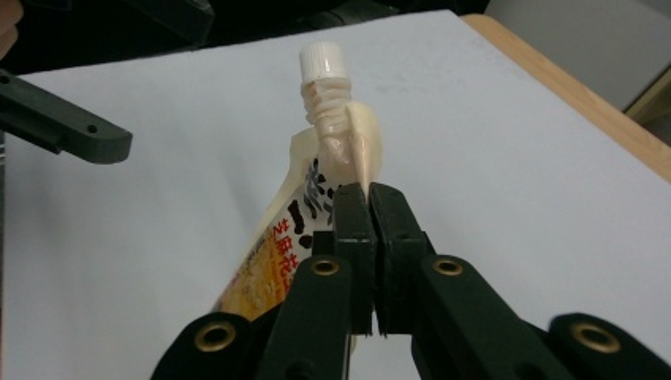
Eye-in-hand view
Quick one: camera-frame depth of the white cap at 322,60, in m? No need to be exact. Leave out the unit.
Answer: 0.13
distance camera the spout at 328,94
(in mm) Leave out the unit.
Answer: 123
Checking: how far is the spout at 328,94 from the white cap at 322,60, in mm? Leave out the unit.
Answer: 13
